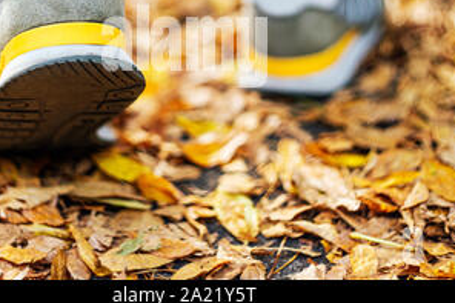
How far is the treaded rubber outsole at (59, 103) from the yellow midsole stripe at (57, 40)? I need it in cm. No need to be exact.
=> 4 cm
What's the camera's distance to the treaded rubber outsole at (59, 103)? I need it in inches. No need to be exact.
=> 18 in
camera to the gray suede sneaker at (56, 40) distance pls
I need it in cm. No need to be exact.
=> 42 cm
